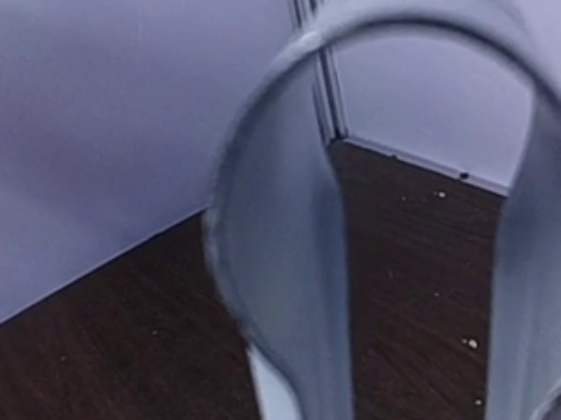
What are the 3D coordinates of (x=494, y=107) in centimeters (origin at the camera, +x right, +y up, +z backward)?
(20.4, 10.1, -57.1)

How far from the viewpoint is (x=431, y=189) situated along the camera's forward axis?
606mm

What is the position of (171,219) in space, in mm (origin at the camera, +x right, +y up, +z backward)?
(-128, -10, -727)

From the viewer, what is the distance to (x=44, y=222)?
0.635 meters

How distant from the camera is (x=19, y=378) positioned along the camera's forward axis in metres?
0.498

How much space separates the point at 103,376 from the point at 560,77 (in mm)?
455

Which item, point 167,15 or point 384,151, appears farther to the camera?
point 384,151

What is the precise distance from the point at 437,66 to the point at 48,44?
397 millimetres

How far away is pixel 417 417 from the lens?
0.369 meters

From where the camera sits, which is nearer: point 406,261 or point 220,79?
point 406,261

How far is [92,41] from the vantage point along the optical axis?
2.015 feet

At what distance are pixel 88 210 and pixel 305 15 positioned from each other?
1.109 ft

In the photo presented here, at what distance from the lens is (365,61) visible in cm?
70.3

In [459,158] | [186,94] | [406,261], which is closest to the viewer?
[406,261]

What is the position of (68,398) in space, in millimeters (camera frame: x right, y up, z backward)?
(-172, -145, -461)

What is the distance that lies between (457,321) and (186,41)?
43.1 centimetres

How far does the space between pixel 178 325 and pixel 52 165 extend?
24.0 centimetres

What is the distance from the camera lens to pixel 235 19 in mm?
701

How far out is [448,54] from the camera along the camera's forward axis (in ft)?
1.949

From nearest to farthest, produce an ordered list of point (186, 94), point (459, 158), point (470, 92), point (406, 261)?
point (406, 261), point (470, 92), point (459, 158), point (186, 94)

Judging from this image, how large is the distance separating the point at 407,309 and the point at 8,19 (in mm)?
460

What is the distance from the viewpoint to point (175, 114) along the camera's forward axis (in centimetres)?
69.4

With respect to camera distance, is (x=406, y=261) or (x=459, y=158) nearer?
(x=406, y=261)
